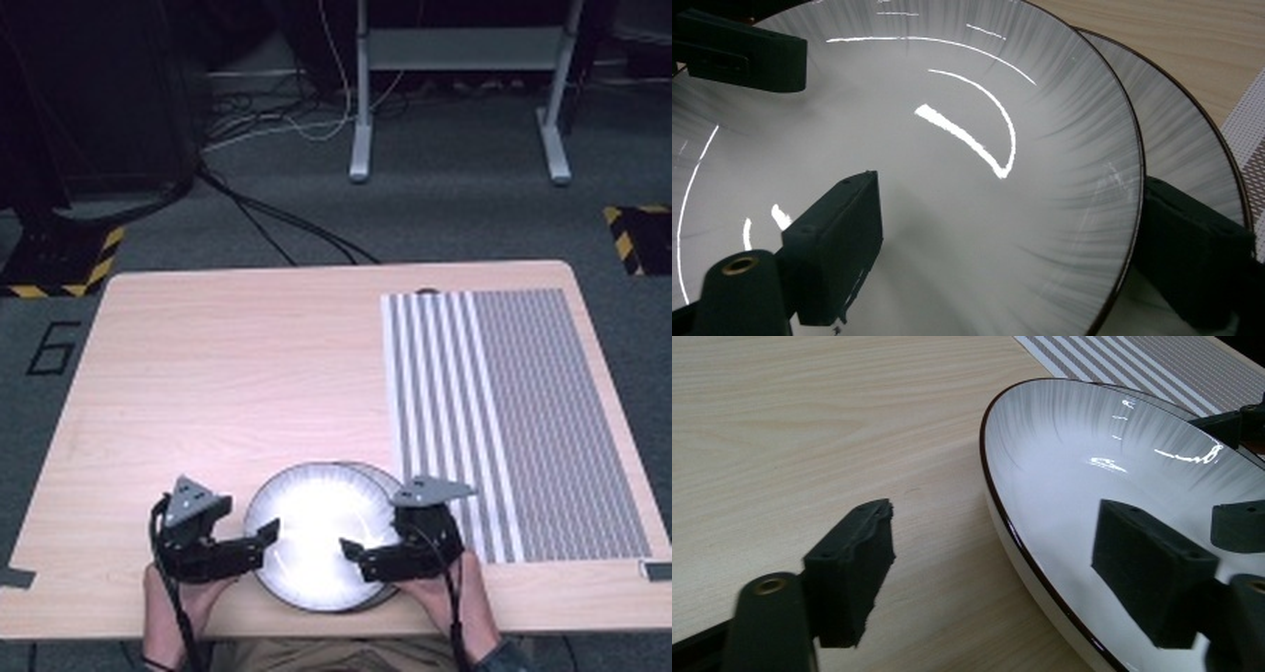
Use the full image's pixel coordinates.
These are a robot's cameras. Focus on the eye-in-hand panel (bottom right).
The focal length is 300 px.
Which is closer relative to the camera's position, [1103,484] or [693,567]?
[693,567]

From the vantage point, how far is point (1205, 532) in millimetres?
175

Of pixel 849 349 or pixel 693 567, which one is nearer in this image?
pixel 693 567

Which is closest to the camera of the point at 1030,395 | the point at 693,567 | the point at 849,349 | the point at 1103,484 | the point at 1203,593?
the point at 1203,593

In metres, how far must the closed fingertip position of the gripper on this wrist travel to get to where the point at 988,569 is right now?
0.047

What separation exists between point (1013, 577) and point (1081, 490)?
0.068m

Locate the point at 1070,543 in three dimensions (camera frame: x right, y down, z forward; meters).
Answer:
(0.054, 0.021, 0.160)

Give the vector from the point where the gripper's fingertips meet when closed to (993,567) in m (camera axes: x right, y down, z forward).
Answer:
(0.003, 0.025, 0.040)

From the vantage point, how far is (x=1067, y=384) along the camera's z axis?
17.5cm

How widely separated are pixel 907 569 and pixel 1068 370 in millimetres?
241

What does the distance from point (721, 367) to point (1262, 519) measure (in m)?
0.305

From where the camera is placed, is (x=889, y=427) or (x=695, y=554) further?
(x=889, y=427)

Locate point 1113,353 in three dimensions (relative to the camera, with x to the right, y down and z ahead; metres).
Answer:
(0.155, -0.161, 0.323)

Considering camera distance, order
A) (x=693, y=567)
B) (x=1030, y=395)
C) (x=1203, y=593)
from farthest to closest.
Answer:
(x=1030, y=395) → (x=693, y=567) → (x=1203, y=593)

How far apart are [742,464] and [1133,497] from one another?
0.731 feet

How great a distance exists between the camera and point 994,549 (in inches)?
6.30

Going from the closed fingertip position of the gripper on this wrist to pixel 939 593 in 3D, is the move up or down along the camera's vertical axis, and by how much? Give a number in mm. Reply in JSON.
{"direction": "down", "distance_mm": 34}

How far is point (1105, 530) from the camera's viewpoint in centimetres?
9.6

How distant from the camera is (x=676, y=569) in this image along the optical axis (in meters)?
0.125

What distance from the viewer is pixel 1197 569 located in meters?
0.065

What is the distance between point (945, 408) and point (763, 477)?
12.1 centimetres

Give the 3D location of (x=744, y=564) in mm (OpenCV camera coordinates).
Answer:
(-98, 26, 131)

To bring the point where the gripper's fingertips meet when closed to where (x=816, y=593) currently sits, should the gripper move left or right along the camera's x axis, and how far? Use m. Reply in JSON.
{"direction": "left", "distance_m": 0.045}

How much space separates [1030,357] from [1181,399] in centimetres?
15.6

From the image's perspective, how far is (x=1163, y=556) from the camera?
7.1 centimetres

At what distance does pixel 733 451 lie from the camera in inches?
6.37

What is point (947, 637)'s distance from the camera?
0.430ft
